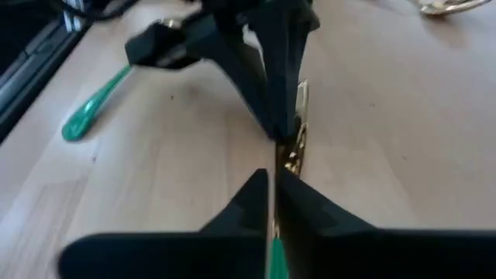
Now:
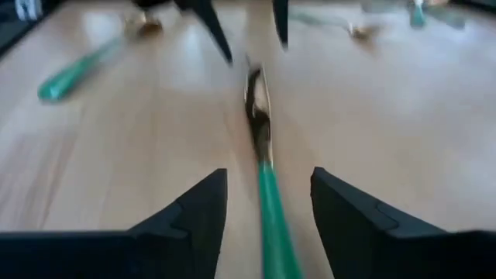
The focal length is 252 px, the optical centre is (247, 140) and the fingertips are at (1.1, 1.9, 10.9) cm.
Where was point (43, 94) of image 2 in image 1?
[65, 134]
